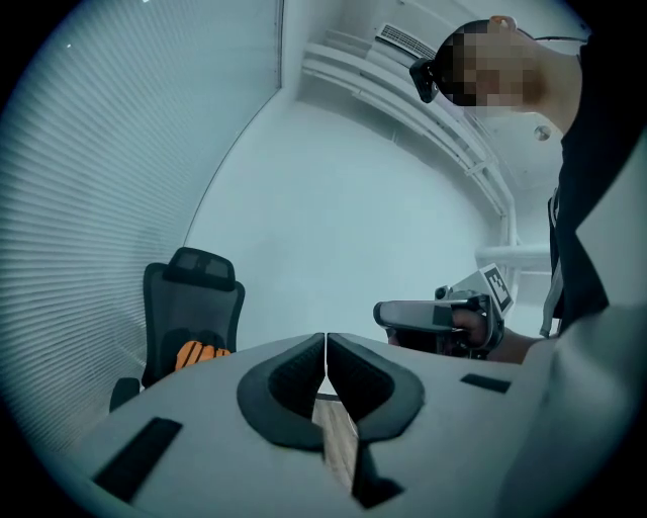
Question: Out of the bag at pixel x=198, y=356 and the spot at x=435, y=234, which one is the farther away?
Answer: The spot at x=435, y=234

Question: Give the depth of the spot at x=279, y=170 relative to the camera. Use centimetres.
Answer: About 97.6 centimetres

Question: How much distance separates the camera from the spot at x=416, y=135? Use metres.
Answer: About 1.465 metres

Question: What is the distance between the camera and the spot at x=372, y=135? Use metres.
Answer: About 1.291 metres

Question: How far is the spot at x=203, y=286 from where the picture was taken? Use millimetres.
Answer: About 667 millimetres

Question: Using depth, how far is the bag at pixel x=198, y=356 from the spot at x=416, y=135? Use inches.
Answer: About 109.4 inches

